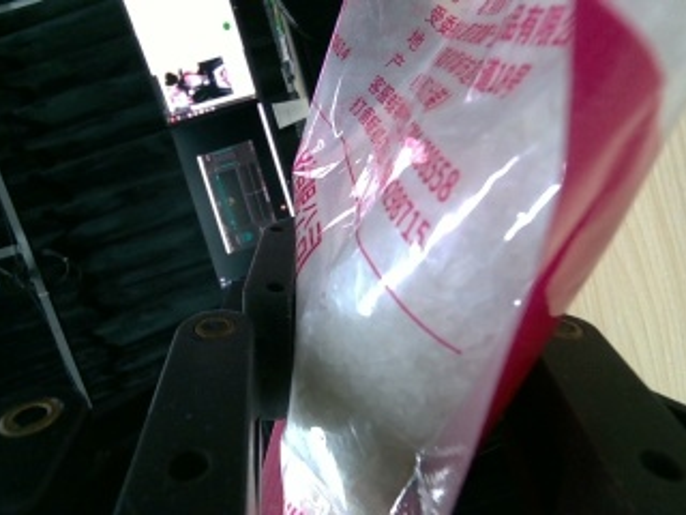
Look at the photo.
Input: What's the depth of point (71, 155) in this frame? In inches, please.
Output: about 98.2 in
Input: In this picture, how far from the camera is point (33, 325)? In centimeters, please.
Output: about 267.3 cm
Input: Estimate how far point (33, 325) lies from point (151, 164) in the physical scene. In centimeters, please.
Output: about 120.0 cm
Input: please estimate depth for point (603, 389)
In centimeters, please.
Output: about 6.3 cm
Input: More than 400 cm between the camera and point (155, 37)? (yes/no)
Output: no
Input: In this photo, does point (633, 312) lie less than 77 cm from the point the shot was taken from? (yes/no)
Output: yes
